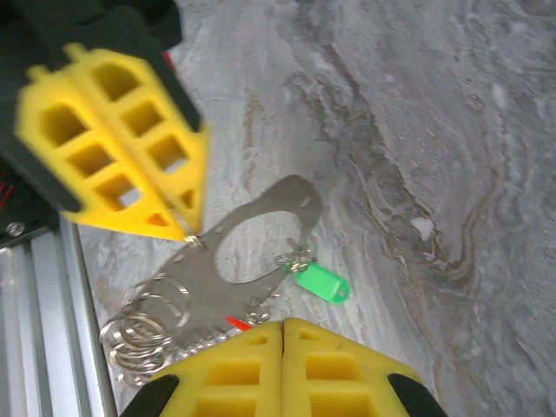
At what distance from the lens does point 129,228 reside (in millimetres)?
105

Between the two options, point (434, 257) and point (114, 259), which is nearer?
point (434, 257)

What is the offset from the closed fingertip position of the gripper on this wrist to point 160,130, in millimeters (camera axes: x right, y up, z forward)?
(-37, 59, 9)

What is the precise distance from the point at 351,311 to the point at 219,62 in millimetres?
322

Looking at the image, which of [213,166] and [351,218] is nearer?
[351,218]

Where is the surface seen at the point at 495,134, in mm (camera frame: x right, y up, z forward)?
(215, 74, 334)

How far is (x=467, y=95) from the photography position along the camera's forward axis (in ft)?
1.17

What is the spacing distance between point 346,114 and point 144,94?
29.3cm

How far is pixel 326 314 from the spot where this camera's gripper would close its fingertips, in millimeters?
193

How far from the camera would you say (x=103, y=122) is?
0.10m

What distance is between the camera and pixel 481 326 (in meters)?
0.26

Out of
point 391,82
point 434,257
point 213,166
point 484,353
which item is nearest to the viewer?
point 484,353

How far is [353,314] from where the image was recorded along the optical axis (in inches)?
10.79

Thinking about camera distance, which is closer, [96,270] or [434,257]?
[434,257]

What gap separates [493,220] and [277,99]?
0.808 feet

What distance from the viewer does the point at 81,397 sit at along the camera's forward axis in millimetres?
266

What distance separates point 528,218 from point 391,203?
11.8 cm

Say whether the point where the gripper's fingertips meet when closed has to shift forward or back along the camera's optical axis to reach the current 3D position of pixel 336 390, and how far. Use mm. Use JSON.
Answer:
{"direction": "back", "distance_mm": 34}

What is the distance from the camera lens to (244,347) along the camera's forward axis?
0.245 feet

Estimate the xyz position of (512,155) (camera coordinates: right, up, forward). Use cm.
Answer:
(22.5, 5.1, 32.3)

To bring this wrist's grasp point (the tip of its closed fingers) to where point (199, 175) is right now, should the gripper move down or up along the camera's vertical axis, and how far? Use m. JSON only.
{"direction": "up", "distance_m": 0.046}

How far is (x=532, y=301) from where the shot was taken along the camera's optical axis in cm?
26.6

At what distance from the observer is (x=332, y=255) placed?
0.973 feet

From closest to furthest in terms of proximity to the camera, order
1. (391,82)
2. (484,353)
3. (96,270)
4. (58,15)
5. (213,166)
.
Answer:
(58,15) → (484,353) → (96,270) → (213,166) → (391,82)

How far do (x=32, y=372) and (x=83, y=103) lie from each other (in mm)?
289

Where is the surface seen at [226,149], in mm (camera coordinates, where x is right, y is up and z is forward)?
(-55, 62, 355)

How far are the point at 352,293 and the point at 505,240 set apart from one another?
0.14 metres
